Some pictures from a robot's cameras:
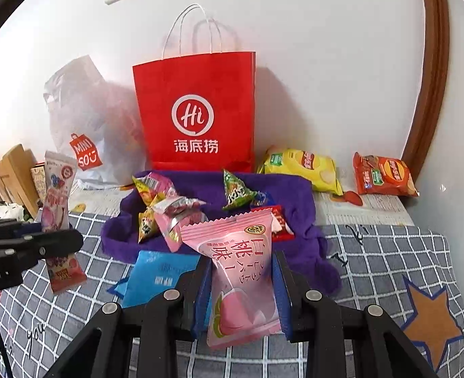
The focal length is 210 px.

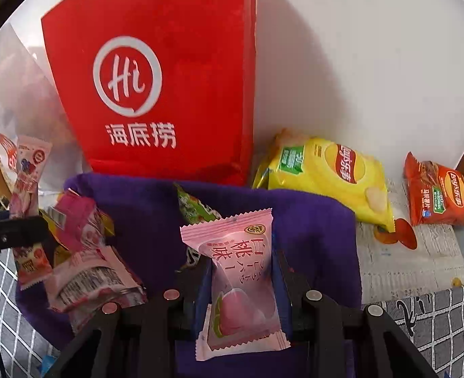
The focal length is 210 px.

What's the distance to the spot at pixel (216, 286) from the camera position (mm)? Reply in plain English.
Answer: Somewhere near 95mm.
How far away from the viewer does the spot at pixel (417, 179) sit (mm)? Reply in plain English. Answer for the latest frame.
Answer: 227mm.
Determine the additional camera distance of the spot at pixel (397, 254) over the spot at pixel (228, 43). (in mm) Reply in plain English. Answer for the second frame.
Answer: It's 64mm deeper.
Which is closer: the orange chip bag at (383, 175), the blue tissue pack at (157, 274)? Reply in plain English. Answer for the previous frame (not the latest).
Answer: The blue tissue pack, by the look of it.
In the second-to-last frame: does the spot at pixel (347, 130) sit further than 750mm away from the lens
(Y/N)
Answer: N
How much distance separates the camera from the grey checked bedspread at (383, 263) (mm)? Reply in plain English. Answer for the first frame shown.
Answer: Roughly 262mm.
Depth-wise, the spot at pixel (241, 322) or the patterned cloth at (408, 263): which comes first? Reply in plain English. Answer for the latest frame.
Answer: The spot at pixel (241, 322) is in front.
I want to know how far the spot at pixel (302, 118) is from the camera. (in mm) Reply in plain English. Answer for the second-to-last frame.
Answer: Roughly 460mm.
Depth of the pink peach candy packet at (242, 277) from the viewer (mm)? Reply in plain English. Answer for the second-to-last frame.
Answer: 94mm, roughly.
